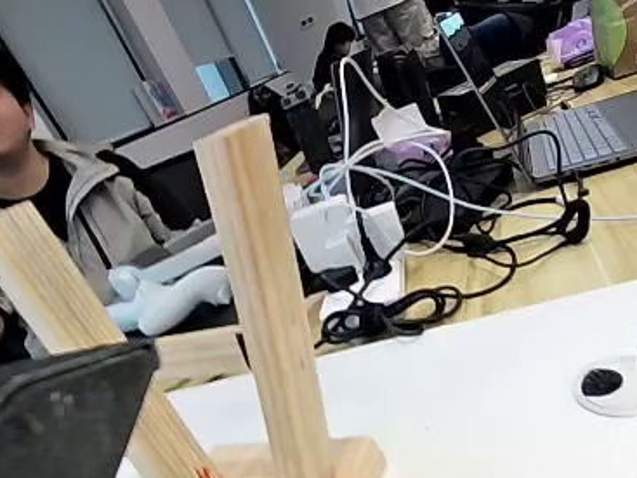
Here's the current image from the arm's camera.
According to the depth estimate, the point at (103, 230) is 1198 millimeters from the camera.
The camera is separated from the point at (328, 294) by 590 millimeters.
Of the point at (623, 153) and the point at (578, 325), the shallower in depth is the point at (578, 325).
